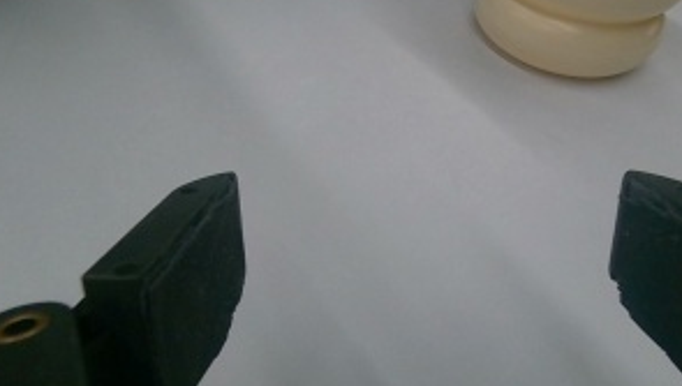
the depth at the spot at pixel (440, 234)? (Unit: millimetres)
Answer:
184
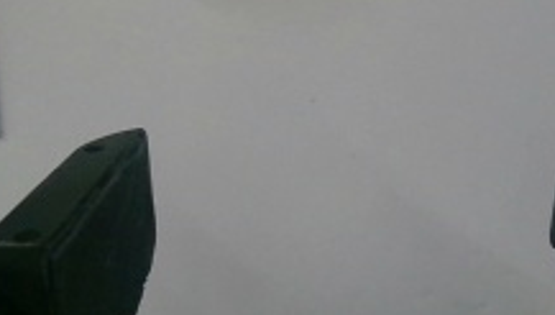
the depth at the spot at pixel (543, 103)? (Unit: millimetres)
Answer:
212
